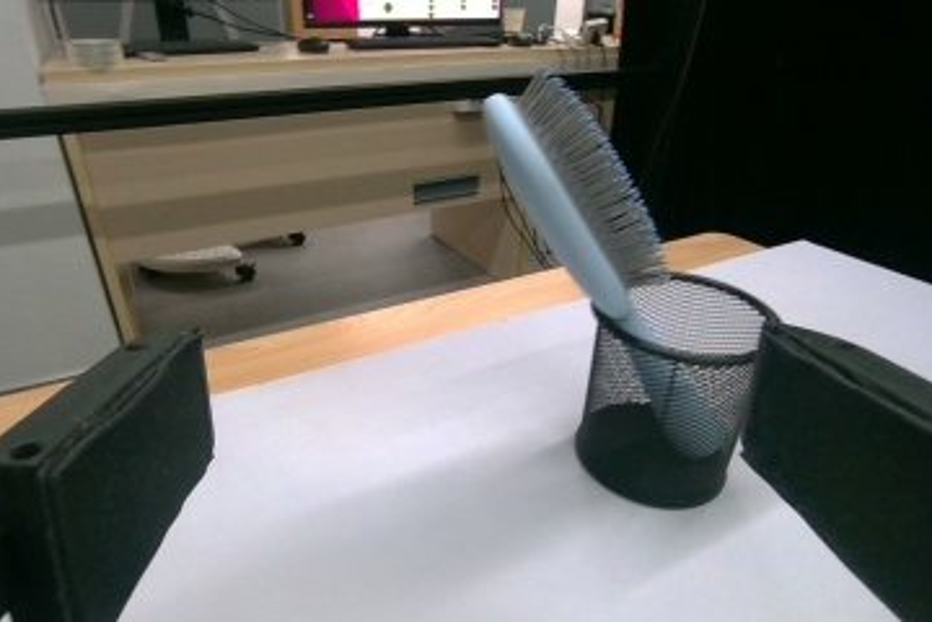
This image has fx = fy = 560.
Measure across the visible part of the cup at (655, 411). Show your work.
Real size: about 12.5 cm
Endpoints: (629, 498), (697, 278)
Size in the image = sqrt((697 - 629)^2 + (498 - 278)^2) = 230 px
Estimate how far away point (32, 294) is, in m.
1.203
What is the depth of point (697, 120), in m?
1.393
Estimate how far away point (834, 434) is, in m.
0.076
